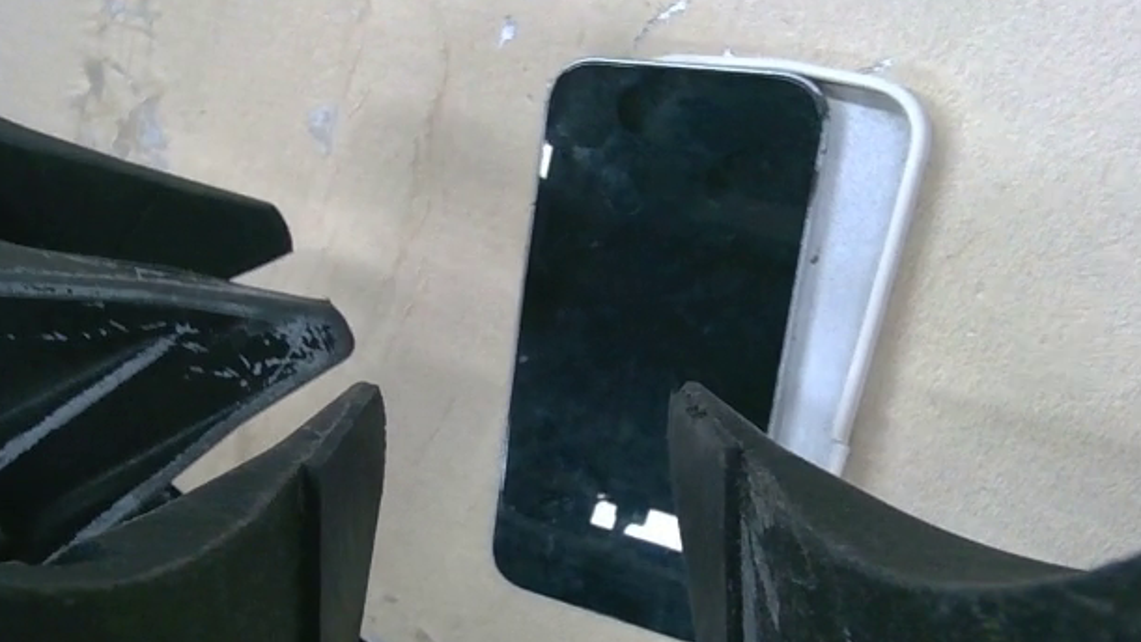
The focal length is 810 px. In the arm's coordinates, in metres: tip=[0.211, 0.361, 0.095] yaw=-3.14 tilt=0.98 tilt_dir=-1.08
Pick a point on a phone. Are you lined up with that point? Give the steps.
Phone: at (682, 144)
Where the gripper would land if lowered vertically: (684, 361)
Offset right in the picture ~ 0.000 m
Offset up in the picture ~ 0.054 m
Picture right, in the arm's axes = (cos(yaw), sin(yaw)) = (cos(-3.14), sin(-3.14)) = (-1.000, -0.002)
Picture up, in the arm's axes = (-sin(yaw), cos(yaw)) = (0.002, -1.000)
Move = offset right * picture right + offset up * picture up = 0.000 * (-1.000, -0.002) + 0.054 * (0.002, -1.000) = (0.000, -0.054) m
Target = tip + move = (0.211, 0.361) + (0.000, -0.054) = (0.211, 0.307) m
Distance to move = sqrt(0.000**2 + (-0.054)**2) = 0.054 m
Lined up (within 0.02 m)? 0.054 >= 0.02, so no
